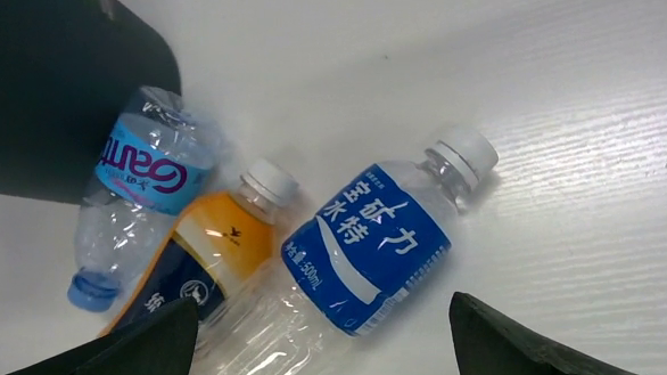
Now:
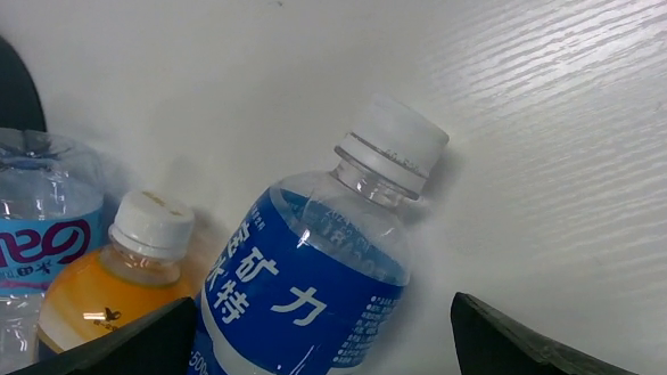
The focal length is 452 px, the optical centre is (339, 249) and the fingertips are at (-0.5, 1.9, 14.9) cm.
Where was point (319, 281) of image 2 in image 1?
[418, 228]
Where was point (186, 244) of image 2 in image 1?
[288, 199]
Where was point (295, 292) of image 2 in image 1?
[402, 231]
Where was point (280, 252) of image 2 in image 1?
[397, 204]
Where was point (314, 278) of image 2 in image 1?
[416, 225]
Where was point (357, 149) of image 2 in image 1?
[445, 152]
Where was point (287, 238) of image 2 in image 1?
[398, 195]
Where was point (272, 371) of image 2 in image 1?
[370, 280]
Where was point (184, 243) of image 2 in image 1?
[288, 198]
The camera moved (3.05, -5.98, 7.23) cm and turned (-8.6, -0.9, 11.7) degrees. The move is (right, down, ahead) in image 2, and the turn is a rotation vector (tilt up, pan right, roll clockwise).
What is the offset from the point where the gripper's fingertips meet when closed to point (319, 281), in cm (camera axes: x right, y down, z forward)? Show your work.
Match in image 1: (418, 228)
Lens distortion: small
Without the rotation = (418, 228) rotated by (8.6, 0.9, -11.7) degrees = (414, 142)
Disparity in y = 142 - 281 = -139 px
Pixels from centre = 142 - 249 = -107 px
Depth = (focal length * move down - pixels from centre * move ahead) / disparity = (452 * (-5.98) - (-107) * 7.23) / (-139) = (-2702.96 - (-773.61)) / (-139) = -1929.35 / (-139) = 13.9 cm
Right of the camera = (x - centre x) * depth / focal length = (319 - 339) * 13.9 / 452 = -0.6 cm
Down from the camera = (y - centre y) * depth / focal length = (281 - 249) * 13.9 / 452 = 1.0 cm
From the fingertips = (right, down, depth) - fingertips = (-0.6, 1.0, 13.9) - (-0.5, 1.9, 14.9) = (-0.1, -0.9, -1.0) cm
Between the fingers? maybe
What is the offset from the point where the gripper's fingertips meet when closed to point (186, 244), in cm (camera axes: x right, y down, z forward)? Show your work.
Match in image 1: (288, 199)
Lens distortion: small
Without the rotation = (288, 199) rotated by (8.6, 0.9, -11.7) degrees = (278, 140)
Disparity in y = 140 - 244 = -104 px
Pixels from centre = 140 - 249 = -109 px
Depth = (focal length * move down - pixels from centre * move ahead) / disparity = (452 * (-5.98) - (-109) * 7.23) / (-104) = (-2702.96 - (-788.07)) / (-104) = -1914.89 / (-104) = 18.4 cm
Right of the camera = (x - centre x) * depth / focal length = (186 - 339) * 18.4 / 452 = -6.2 cm
Down from the camera = (y - centre y) * depth / focal length = (244 - 249) * 18.4 / 452 = -0.2 cm
From the fingertips = (right, down, depth) - fingertips = (-6.2, -0.2, 18.4) - (-0.5, 1.9, 14.9) = (-5.7, -2.1, 3.5) cm
Between the fingers? no
